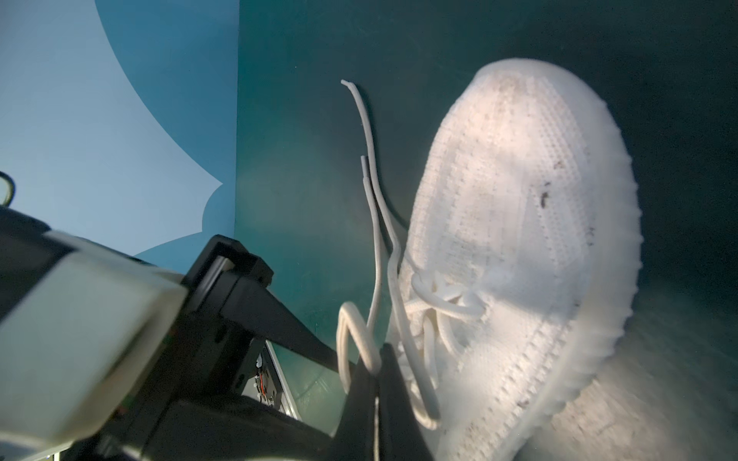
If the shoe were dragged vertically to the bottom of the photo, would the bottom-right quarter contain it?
yes
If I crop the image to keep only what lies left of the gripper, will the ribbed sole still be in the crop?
no
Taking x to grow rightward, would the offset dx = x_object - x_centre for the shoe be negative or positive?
positive
